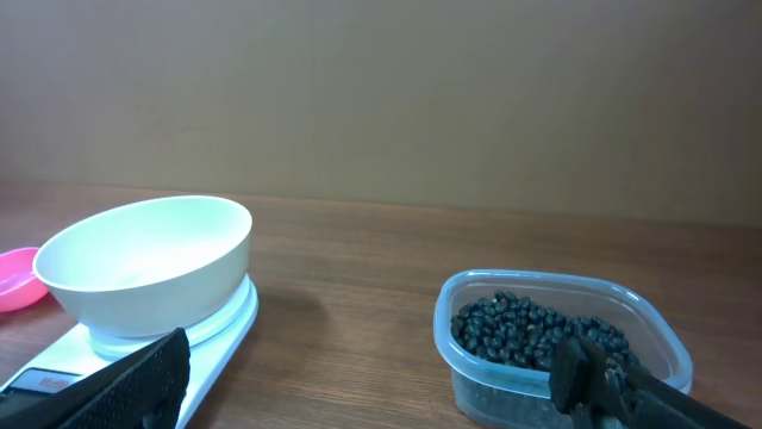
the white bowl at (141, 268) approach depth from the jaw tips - 25.5 cm.
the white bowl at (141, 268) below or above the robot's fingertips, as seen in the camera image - Above.
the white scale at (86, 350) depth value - 31.7 cm.
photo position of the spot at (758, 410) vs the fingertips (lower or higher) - Lower.
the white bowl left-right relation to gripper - Left.
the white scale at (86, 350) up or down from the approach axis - Down.
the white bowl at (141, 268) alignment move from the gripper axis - 24.0 cm left, 14.0 cm down.
